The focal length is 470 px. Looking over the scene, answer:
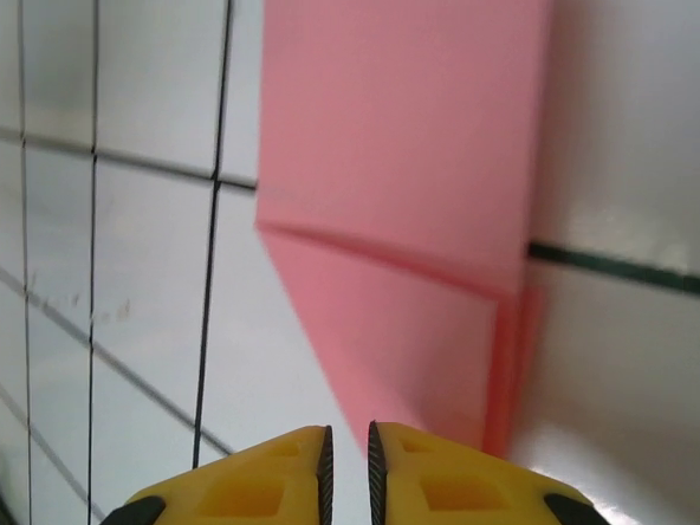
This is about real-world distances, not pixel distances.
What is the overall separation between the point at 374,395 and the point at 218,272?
77 millimetres

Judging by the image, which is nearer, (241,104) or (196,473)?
(196,473)

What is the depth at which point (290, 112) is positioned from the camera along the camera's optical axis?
0.141m

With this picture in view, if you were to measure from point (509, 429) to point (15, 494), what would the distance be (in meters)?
0.425

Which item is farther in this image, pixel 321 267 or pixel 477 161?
pixel 321 267

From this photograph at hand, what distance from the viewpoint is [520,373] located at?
0.340 feet

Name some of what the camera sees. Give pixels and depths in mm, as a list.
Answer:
- paper [401, 224]: 120 mm

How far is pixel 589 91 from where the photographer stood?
92mm

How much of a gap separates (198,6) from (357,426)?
0.152m

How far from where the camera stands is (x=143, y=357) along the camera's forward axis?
21.1 centimetres

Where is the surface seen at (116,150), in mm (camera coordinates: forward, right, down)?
(211, -106, -51)

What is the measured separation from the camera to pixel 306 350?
0.145m

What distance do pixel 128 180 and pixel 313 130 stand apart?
0.369 ft

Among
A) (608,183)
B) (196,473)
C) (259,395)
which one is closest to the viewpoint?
(196,473)

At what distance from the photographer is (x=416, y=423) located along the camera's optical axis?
11.9 centimetres

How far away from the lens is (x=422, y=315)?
11.7 centimetres

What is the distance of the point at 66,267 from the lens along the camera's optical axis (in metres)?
0.258

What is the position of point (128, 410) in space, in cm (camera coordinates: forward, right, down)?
(22.5, -11.0, 7.3)
